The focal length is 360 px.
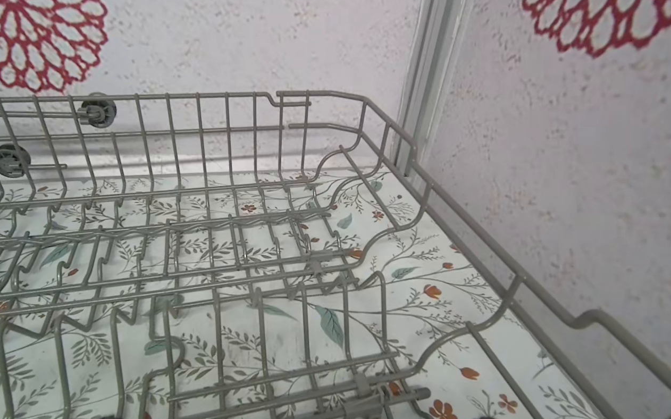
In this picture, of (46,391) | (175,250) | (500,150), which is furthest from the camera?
(500,150)

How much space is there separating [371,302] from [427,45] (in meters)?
0.321

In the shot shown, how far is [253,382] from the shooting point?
21.7 cm

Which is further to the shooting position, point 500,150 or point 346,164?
point 346,164

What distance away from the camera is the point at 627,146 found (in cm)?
29.0

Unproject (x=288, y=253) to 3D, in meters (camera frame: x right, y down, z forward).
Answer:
(-0.045, 0.039, 0.325)

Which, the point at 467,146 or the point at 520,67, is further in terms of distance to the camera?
the point at 467,146

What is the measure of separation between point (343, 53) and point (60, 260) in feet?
1.247

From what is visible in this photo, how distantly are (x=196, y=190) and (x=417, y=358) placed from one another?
274mm

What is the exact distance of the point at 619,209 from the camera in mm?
294

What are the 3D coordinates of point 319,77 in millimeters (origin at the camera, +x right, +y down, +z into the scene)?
(-24, -159, 475)

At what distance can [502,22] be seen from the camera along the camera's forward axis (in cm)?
39.8

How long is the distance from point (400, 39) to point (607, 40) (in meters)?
0.234

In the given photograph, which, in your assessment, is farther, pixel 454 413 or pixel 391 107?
pixel 391 107

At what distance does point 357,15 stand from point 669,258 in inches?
14.66

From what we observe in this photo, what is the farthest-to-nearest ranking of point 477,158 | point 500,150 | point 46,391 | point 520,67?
point 477,158, point 500,150, point 520,67, point 46,391

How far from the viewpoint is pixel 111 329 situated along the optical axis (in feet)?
0.695

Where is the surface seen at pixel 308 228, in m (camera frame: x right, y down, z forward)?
(-0.030, 0.019, 0.362)

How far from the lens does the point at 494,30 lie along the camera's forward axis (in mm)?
408

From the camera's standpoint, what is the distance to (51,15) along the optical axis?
355 mm

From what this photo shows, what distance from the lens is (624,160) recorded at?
292 mm

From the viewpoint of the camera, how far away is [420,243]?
14.53 inches

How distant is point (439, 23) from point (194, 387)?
1.481 ft
